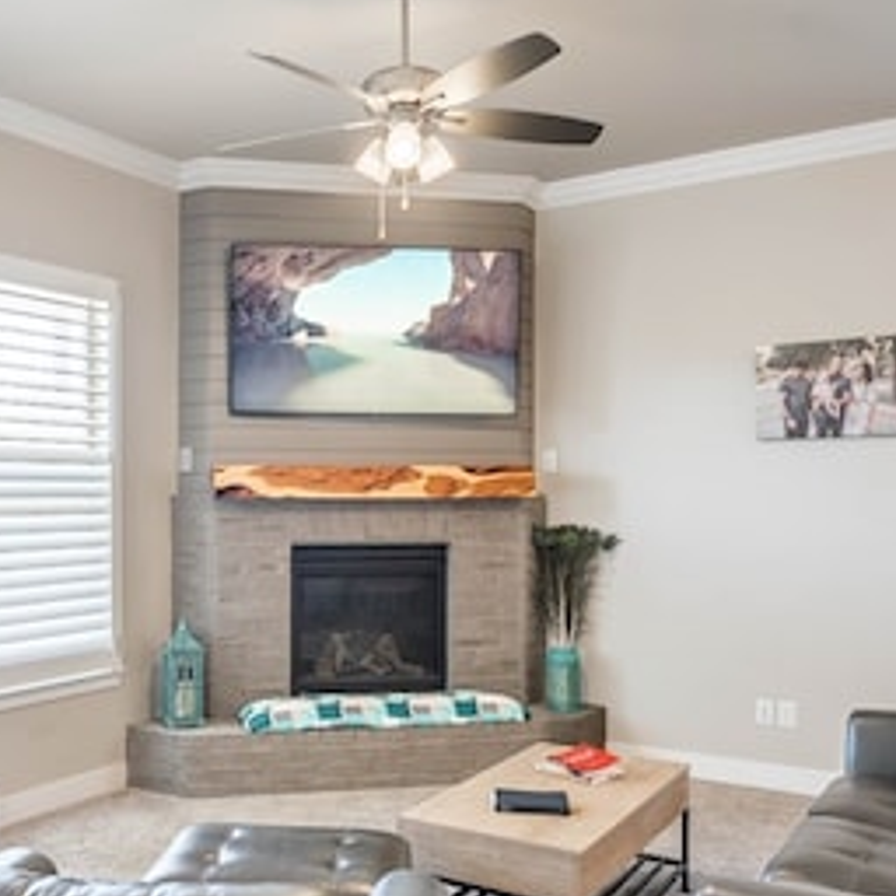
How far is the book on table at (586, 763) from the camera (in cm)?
359.6
